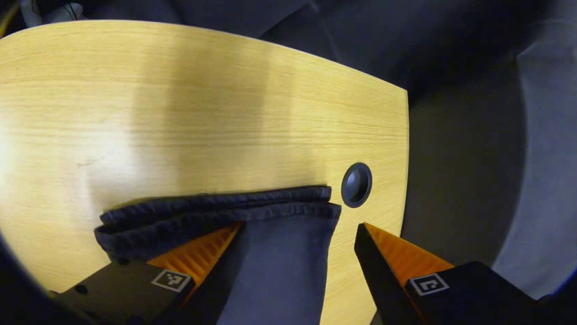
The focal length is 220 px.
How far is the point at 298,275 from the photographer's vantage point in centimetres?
19.5

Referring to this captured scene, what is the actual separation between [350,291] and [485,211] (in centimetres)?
24.4

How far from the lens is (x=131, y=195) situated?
11.8 cm

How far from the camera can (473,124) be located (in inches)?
8.40

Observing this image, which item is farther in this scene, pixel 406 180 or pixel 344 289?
pixel 406 180

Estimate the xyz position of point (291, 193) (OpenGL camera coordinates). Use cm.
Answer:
(0.2, -3.0, -18.5)

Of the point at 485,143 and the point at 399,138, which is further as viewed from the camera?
the point at 399,138

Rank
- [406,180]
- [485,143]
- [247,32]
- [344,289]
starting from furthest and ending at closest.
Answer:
[247,32]
[406,180]
[344,289]
[485,143]

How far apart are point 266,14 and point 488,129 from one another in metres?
0.498

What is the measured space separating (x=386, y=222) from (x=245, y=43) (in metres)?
0.329

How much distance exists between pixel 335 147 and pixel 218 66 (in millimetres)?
142

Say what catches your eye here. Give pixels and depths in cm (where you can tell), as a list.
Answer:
- dark round cable port [357, 184]
- dark jeans [277, 283]: 18.2 cm
- cuffs [215, 208]: 15.0 cm
- pale wood-grain worktop [146, 111]: 11.8 cm

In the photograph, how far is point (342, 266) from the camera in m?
0.258

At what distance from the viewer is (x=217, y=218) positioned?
14.6 centimetres

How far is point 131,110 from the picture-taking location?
112 mm

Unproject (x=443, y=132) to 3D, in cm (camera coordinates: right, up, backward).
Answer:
(23.0, 4.7, -26.6)

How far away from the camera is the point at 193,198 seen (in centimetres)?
14.0

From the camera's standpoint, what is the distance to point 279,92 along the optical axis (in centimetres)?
17.5
